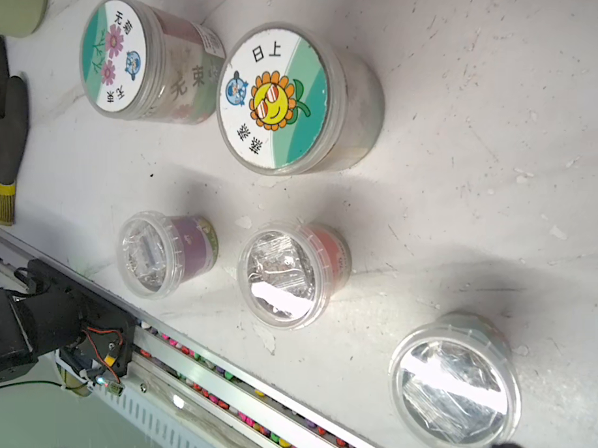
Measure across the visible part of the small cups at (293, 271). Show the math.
Actual size ~ 6.5 cm
Edges: (291, 224), (297, 328)
Apparent size = sqrt((297 - 291)**2 + (328 - 224)**2) = 104 px
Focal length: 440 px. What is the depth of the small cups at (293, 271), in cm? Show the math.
Depth = focal length * actual size / apparent size = 440 * 6.5 / 104 = 27.5 cm
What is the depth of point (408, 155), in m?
0.306
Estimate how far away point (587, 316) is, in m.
0.260
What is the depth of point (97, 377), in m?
0.509
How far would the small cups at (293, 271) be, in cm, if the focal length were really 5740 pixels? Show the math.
Depth = focal length * actual size / apparent size = 5740 * 6.5 / 104 = 358.8 cm
